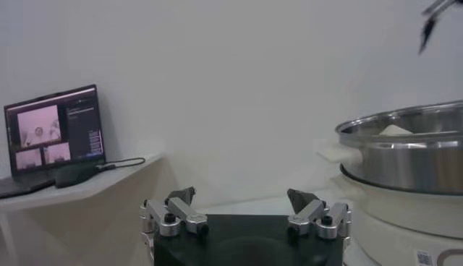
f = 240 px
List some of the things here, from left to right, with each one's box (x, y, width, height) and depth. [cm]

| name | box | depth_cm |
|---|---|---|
| black laptop | [0, 85, 106, 113] | 77.6 |
| white electric steamer pot | [318, 101, 145, 162] | 30.5 |
| white food piece | [379, 124, 34, 12] | 44.7 |

